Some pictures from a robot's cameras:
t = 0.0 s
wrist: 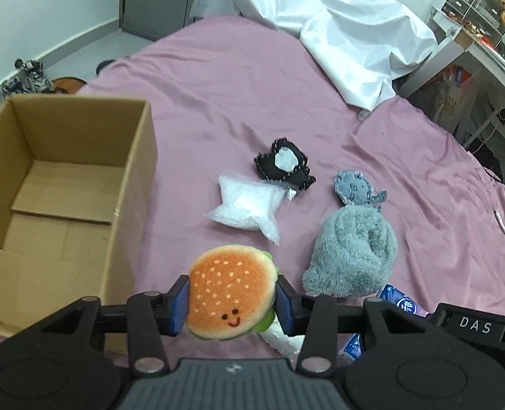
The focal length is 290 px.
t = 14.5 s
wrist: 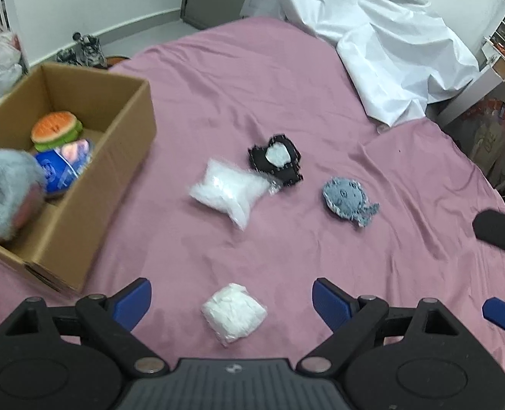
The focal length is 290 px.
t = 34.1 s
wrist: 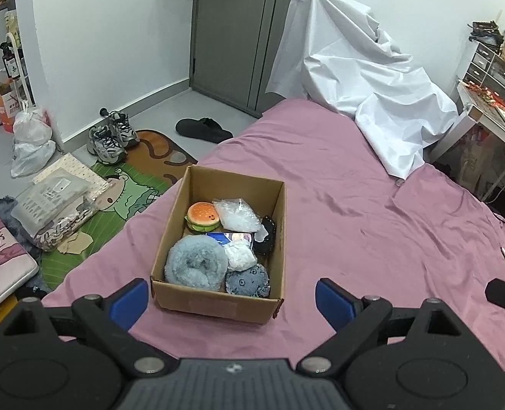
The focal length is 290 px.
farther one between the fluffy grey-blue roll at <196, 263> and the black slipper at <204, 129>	black slipper
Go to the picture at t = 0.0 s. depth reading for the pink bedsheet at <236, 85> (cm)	39.3
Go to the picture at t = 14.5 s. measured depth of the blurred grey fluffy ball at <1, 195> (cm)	17.3
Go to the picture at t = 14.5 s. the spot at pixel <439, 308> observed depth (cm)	8.0
